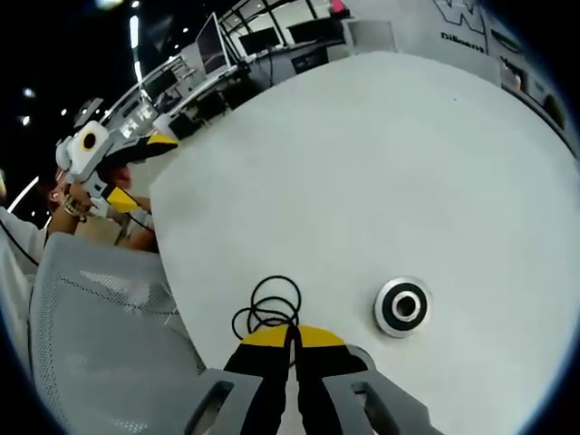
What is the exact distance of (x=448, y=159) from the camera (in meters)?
0.158

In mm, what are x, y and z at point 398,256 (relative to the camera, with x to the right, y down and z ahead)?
(83, 19, 134)

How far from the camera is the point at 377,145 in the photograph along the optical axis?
20.0cm

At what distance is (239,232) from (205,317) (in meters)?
0.096

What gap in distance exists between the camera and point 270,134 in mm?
287

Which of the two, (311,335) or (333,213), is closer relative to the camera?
(311,335)

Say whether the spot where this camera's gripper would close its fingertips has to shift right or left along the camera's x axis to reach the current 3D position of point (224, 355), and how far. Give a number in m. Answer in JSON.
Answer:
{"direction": "left", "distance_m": 0.064}

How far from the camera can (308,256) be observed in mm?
160

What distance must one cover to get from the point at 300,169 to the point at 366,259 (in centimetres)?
13.2

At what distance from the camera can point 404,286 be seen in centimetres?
10.5

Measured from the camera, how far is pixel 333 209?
17.4 cm

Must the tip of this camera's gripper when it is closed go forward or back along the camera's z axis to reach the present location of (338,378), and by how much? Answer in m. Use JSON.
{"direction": "back", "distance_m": 0.074}

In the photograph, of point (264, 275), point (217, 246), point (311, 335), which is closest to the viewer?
point (311, 335)

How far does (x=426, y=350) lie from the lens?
0.091 metres

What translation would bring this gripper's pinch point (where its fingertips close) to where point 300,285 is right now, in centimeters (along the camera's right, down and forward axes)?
(0.3, -1.9, 2.4)

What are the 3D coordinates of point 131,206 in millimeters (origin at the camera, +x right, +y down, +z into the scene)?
(-171, -28, 150)

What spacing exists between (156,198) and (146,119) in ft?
17.274

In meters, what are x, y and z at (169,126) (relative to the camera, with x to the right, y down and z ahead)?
(-2.306, -1.996, 2.659)

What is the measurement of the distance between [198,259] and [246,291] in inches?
3.15

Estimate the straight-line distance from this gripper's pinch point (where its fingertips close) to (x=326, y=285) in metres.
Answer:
0.035

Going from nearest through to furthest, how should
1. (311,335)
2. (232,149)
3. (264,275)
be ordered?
(311,335) < (264,275) < (232,149)

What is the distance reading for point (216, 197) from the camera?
0.246m

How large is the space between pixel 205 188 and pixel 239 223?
0.374 ft

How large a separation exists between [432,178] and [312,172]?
0.444ft

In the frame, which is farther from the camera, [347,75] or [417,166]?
[347,75]

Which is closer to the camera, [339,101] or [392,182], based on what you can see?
[392,182]

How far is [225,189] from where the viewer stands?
247mm
